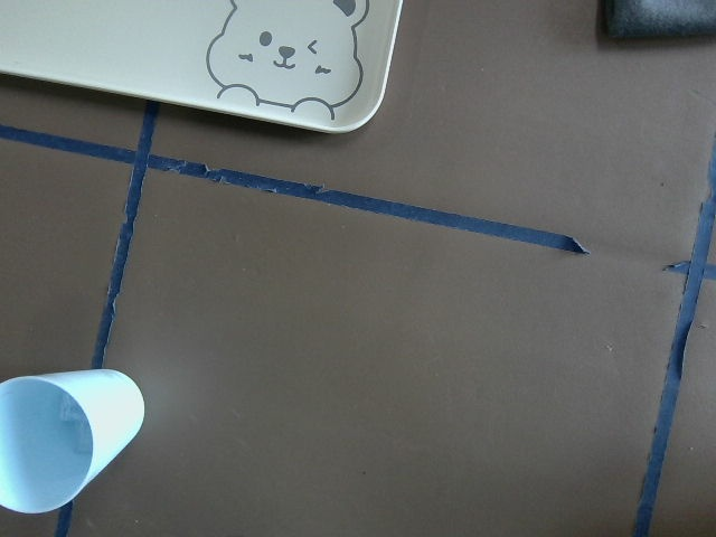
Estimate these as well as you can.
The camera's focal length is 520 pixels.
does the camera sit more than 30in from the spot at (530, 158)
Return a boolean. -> false
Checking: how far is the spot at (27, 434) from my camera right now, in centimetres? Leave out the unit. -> 33.0
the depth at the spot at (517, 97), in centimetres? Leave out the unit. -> 35.8
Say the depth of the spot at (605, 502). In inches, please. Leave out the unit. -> 13.8
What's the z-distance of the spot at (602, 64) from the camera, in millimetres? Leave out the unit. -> 355
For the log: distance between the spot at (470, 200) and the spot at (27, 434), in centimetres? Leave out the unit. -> 32.9
